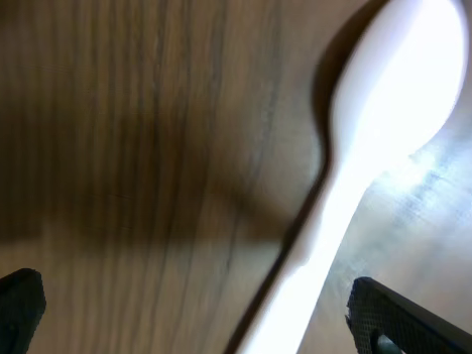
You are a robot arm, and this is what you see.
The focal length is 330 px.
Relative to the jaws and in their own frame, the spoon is 0.063 metres to the right, 0.058 metres up and 0.031 metres forward.
